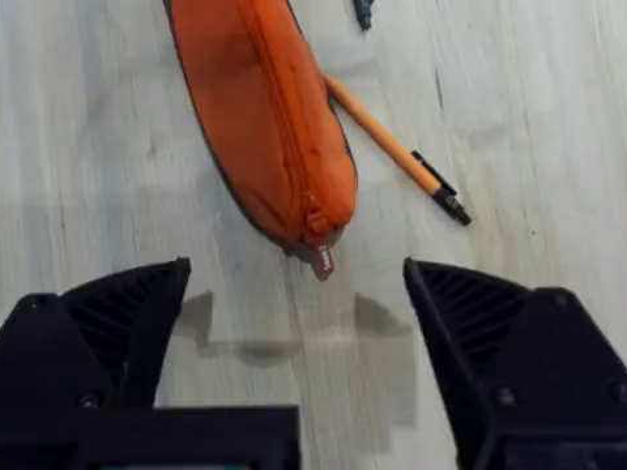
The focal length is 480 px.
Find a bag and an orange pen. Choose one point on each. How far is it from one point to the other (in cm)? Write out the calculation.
Bag: at (251, 69), depth ≈ 25.2 cm
Orange pen: at (410, 162), depth ≈ 33.7 cm
Gap in the image plane ≈ 11.1 cm
Depth gap = 33.7 - 25.2 = 8.5 cm
Distance = √(gap in the image plane² + depth gap²) = √(11.1² + 8.5²) = 14.0 cm
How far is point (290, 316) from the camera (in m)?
0.323
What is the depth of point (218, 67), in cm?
27.4
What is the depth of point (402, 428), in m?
0.323
